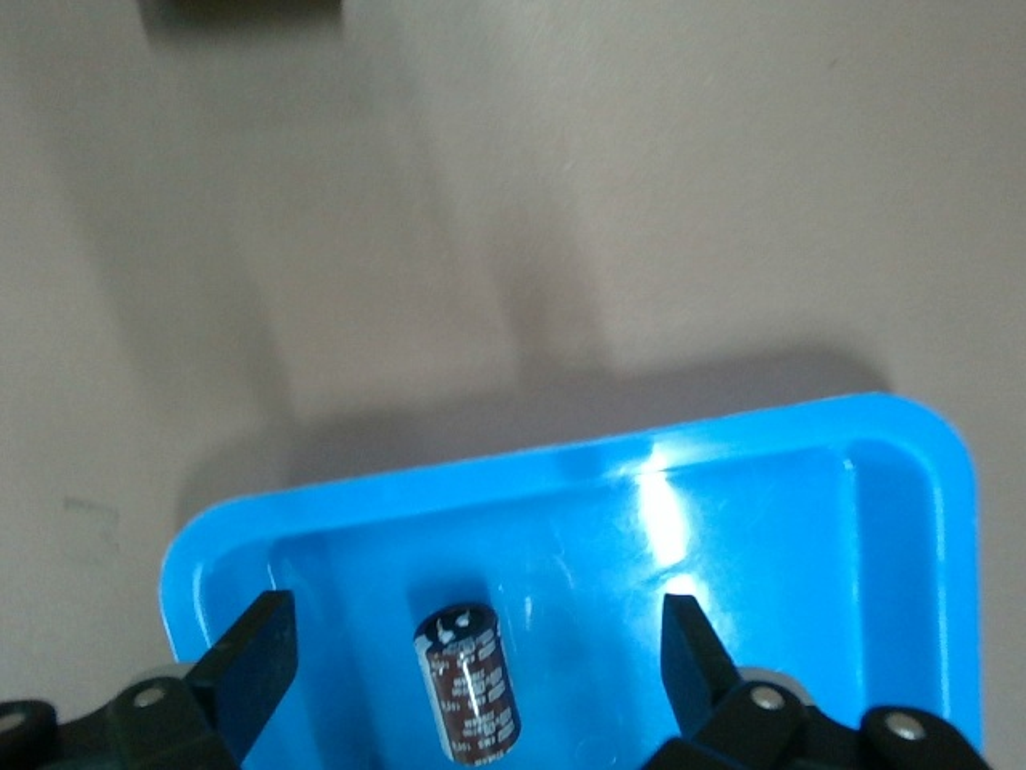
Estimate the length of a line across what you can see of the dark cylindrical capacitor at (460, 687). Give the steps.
True size ≈ 2.7 cm
Opposite edges: (430, 694), (508, 676)
Size in the image = √((508 − 430)² + (694 − 676)²) = 80 px
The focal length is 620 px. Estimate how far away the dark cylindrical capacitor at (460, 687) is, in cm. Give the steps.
Depth = focal length × true size / size in the image = 620 × 2.7 / 80 = 20.9 cm
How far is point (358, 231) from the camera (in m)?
0.21
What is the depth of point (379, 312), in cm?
21.3
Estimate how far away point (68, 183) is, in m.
0.20
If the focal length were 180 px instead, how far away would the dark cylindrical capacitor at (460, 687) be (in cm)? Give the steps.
Depth = focal length × true size / size in the image = 180 × 2.7 / 80 = 6.1 cm
